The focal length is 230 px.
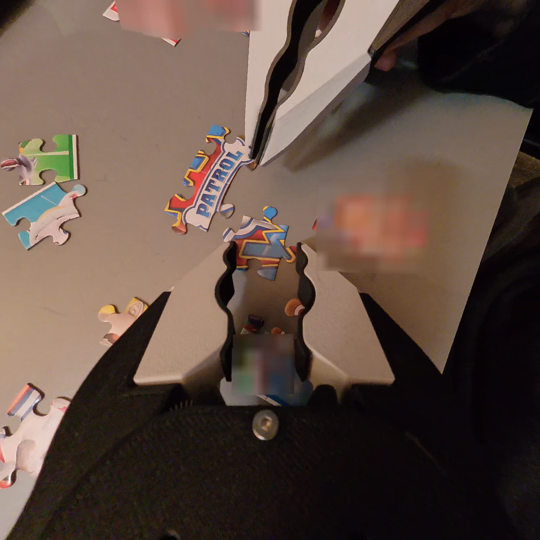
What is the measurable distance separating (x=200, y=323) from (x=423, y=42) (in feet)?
0.897

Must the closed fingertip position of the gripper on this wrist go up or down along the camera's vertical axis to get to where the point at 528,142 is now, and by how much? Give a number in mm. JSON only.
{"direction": "up", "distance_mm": 125}

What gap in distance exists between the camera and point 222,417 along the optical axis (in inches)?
2.02

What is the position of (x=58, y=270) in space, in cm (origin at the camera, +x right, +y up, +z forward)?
(-13.6, 0.0, 14.6)

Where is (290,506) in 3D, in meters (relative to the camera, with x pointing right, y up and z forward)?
(0.004, -0.041, 0.040)

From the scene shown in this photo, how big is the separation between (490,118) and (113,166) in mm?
290

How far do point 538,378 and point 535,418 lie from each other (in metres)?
0.022

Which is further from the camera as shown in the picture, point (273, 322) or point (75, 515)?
point (273, 322)

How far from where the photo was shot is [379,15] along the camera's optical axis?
0.088 metres

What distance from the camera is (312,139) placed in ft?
0.561

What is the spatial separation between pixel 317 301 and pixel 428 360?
3.9 centimetres

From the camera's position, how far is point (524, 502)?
0.123m

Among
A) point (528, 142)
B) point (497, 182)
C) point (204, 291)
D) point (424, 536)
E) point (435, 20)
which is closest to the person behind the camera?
point (424, 536)

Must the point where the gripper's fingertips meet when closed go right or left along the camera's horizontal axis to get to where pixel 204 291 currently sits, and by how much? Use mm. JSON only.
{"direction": "left", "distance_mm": 28}

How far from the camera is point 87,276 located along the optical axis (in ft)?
0.479

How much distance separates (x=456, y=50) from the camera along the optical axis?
0.173 metres

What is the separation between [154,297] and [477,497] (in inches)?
6.08

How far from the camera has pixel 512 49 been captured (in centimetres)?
16.0

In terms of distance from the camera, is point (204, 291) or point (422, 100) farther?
point (422, 100)

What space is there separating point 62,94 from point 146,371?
22.8 centimetres

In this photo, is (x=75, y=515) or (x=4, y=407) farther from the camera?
(x=4, y=407)

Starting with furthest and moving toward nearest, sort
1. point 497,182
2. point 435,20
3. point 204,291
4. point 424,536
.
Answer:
1. point 497,182
2. point 435,20
3. point 204,291
4. point 424,536

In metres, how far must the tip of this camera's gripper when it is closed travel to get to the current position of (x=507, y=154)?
0.198

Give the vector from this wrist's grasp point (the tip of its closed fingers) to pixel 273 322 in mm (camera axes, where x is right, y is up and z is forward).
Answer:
(2, -48, -8)

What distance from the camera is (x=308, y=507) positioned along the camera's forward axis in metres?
0.039

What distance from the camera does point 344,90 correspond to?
104mm

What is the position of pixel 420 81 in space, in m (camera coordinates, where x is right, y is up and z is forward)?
(0.123, 0.154, 0.185)
